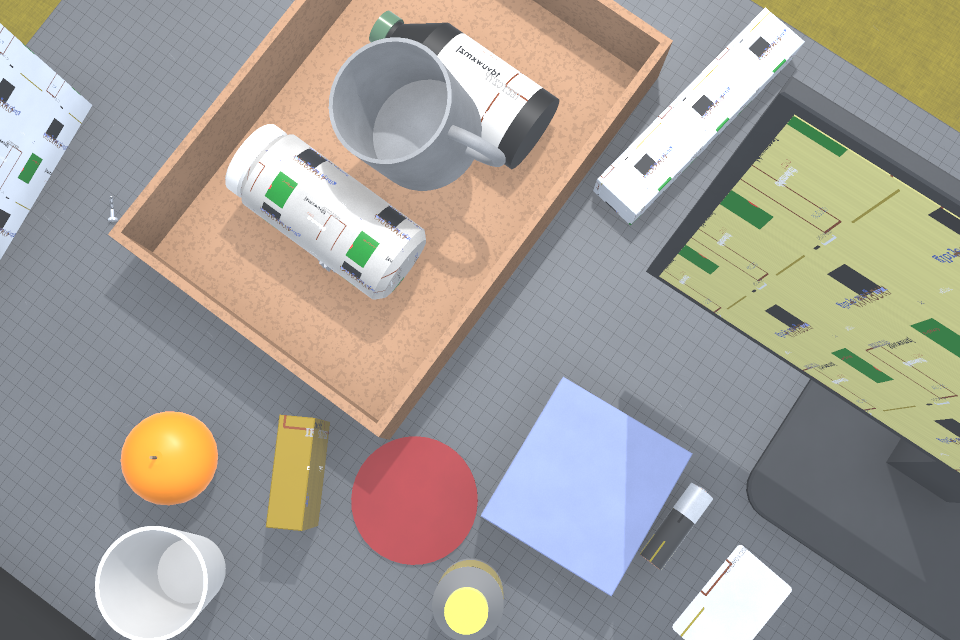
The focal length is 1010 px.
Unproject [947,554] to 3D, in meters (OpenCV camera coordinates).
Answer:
(0.365, 0.183, 0.787)

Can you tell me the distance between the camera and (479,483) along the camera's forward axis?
81.2 cm

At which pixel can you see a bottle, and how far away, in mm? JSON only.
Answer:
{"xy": [468, 600], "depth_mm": 688}

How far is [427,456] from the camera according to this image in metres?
0.812

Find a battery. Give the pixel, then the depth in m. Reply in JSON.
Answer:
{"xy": [676, 526], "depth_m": 0.783}

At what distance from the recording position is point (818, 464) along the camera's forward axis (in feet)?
2.621

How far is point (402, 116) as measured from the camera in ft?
2.598

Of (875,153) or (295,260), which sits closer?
(875,153)

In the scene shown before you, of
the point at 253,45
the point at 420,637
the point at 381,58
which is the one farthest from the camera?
the point at 253,45

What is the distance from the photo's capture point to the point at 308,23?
825mm

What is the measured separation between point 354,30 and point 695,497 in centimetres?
48.2

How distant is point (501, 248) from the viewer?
83.6 centimetres

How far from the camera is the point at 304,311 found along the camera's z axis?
832 mm

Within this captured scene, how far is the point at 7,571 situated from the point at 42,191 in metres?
0.314

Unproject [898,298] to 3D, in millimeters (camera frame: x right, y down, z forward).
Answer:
(191, -10, 460)

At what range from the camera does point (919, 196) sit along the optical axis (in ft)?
1.194

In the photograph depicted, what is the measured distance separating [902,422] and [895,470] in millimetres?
184

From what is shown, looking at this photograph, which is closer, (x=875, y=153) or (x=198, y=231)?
(x=875, y=153)

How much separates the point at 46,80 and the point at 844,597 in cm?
74.5
